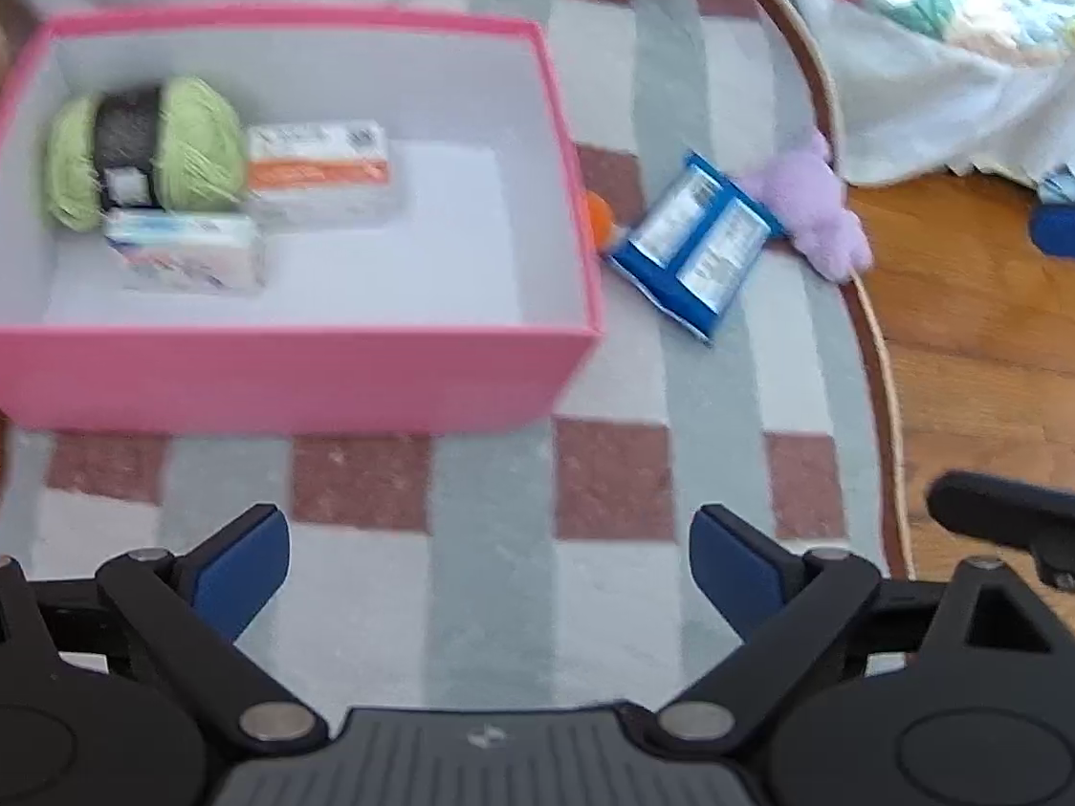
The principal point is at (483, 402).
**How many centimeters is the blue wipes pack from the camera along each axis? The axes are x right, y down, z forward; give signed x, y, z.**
(14.1, -7.3, 43.9)

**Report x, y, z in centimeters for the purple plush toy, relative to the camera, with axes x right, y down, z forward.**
(22.3, -11.7, 46.3)

